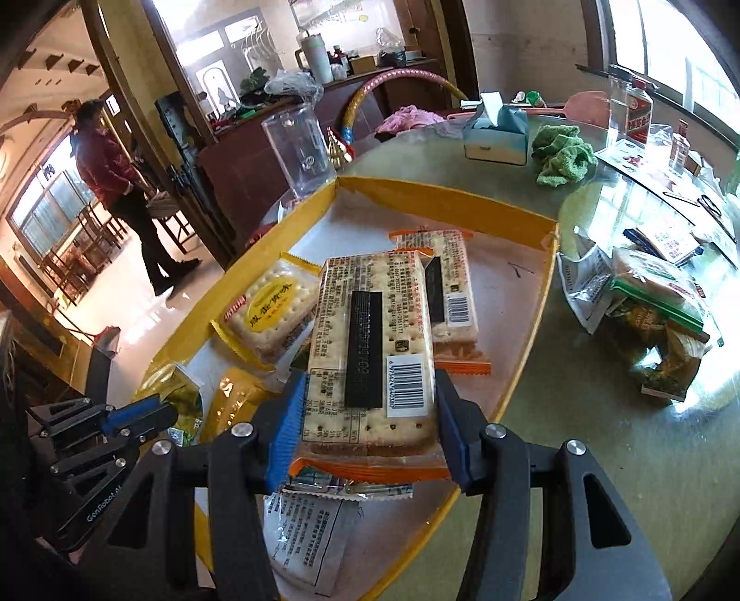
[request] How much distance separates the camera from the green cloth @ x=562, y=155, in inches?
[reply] 10.1 inches
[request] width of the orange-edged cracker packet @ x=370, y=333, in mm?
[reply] 51 millimeters
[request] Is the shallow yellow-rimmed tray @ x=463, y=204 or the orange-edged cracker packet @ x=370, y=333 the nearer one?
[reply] the orange-edged cracker packet
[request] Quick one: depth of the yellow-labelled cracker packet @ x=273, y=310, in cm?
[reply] 21.5 centimeters
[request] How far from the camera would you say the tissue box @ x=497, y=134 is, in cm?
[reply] 28.9 centimeters
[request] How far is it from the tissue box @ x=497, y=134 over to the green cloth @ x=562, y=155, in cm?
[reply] 8.8 centimeters
